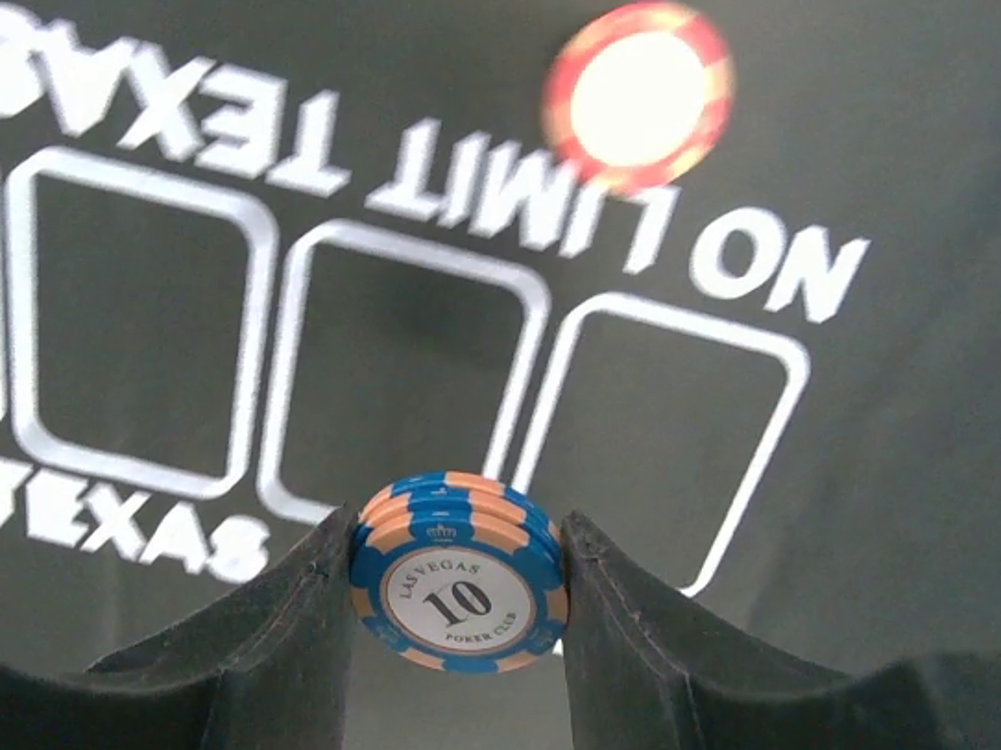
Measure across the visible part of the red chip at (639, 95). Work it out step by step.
Actual size ≈ 4.1 cm
Opposite edges: (578, 34), (703, 158)
Size in the image = sqrt((703 - 578)^2 + (158 - 34)^2) = 176 px
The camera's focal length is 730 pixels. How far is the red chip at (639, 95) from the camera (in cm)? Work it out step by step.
Distance = focal length * actual size / size in the image = 730 * 4.1 / 176 = 17.0 cm
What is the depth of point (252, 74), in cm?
18.2
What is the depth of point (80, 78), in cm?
18.5
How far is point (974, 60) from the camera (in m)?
0.173
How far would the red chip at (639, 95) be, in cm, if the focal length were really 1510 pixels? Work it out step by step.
Distance = focal length * actual size / size in the image = 1510 * 4.1 / 176 = 35.2 cm
